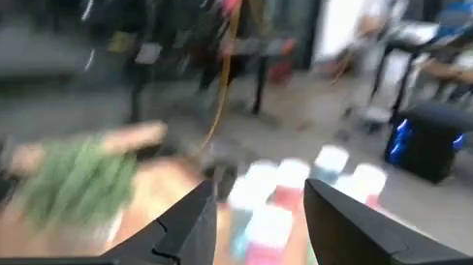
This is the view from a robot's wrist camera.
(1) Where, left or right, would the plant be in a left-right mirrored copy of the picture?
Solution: right
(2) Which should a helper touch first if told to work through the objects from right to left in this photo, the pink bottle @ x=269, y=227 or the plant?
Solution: the pink bottle
